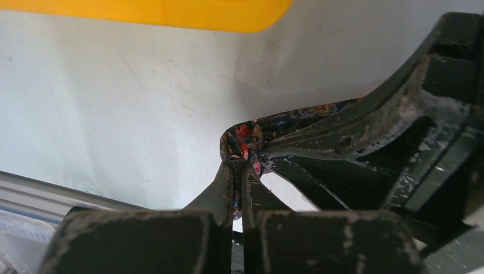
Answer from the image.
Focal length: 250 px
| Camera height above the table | 165 mm |
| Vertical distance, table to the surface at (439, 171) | 102 mm |
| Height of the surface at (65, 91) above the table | 0 mm |
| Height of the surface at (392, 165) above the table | 83 mm |
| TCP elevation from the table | 53 mm |
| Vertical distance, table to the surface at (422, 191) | 99 mm |
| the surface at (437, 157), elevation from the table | 102 mm |
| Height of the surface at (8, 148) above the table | 0 mm |
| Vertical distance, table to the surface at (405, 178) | 97 mm |
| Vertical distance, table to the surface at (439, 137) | 103 mm |
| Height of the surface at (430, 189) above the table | 100 mm |
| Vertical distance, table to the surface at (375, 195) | 76 mm |
